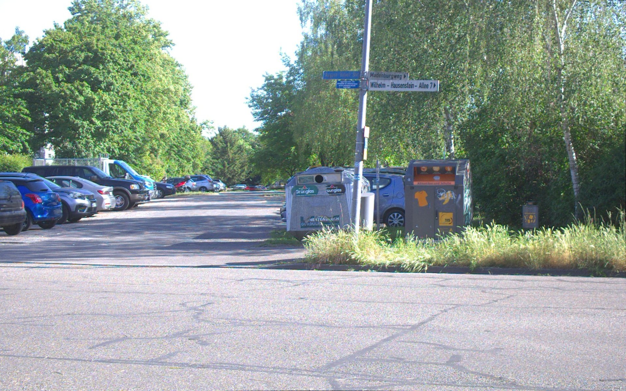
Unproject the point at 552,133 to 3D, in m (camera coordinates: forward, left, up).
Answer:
(24.19, -5.22, 1.24)

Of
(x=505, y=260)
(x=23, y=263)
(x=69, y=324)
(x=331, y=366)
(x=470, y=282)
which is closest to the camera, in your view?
(x=331, y=366)

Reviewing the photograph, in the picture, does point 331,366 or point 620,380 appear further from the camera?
point 331,366

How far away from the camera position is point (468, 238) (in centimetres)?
1945

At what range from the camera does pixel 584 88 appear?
22126mm

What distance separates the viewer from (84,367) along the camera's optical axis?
29.5 feet

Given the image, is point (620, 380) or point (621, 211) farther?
point (621, 211)

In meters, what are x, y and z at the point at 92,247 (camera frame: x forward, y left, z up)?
(24.61, 4.80, -1.22)

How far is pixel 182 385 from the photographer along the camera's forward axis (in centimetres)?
824

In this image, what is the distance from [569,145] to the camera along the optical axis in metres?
24.3

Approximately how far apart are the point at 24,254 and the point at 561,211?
40.6 feet

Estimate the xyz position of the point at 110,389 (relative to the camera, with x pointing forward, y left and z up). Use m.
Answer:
(8.03, 1.44, -1.41)

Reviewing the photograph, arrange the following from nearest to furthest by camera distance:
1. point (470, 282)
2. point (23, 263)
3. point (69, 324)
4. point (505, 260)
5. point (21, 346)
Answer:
point (21, 346) → point (69, 324) → point (470, 282) → point (505, 260) → point (23, 263)

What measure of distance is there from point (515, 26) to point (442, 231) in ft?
14.7

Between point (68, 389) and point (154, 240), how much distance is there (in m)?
18.1

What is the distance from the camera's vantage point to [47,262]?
2204 centimetres

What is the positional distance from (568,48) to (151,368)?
658 inches

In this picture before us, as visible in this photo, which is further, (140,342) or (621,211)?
(621,211)

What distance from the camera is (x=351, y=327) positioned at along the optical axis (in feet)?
37.2

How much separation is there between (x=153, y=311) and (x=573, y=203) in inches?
562

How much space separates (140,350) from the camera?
32.6ft

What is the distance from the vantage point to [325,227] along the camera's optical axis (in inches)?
931

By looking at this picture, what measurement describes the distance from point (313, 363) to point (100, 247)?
16.1 metres
